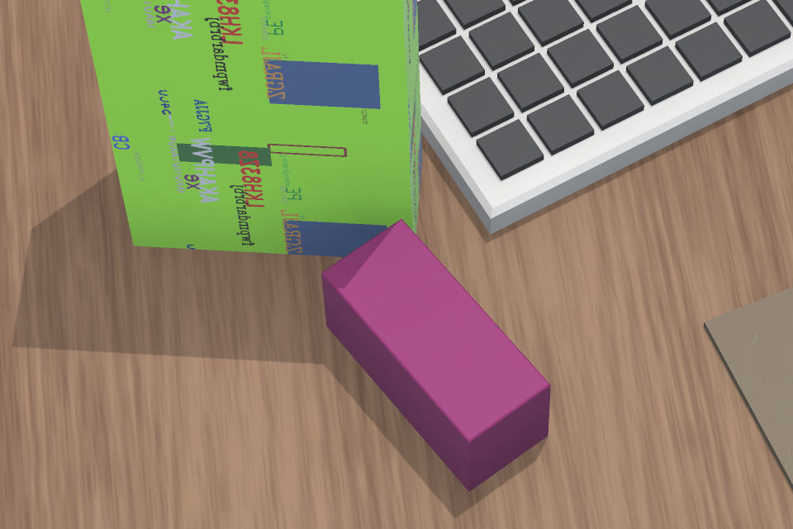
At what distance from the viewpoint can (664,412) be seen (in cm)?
85.3

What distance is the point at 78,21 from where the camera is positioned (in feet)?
3.06

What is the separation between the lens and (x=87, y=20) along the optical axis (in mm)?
775

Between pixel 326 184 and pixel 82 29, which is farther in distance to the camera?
pixel 82 29

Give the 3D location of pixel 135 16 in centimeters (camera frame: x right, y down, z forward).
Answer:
(-7.4, -7.0, 77.1)

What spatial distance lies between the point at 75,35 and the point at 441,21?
0.414ft

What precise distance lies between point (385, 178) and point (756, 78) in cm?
14.0

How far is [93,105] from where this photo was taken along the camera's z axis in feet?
3.00

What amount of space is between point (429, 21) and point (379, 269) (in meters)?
0.11

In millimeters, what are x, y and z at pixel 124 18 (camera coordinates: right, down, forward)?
(-77, -70, 773)

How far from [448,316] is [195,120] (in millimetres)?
97

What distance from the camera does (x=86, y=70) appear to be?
922 mm

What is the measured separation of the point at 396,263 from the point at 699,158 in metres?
0.12

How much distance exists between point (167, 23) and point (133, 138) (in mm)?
65

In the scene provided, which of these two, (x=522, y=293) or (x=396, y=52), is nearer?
(x=396, y=52)

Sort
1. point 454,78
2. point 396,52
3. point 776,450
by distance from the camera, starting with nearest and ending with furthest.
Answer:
point 396,52
point 776,450
point 454,78

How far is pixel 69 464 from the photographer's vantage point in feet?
2.79

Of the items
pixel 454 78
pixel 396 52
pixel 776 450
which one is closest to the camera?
pixel 396 52

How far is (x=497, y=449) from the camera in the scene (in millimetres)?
829

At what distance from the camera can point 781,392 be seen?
852mm

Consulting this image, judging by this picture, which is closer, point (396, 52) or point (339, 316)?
point (396, 52)

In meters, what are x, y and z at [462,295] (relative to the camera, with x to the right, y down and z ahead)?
(0.020, 0.009, 0.834)

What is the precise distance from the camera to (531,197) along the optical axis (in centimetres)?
87.8
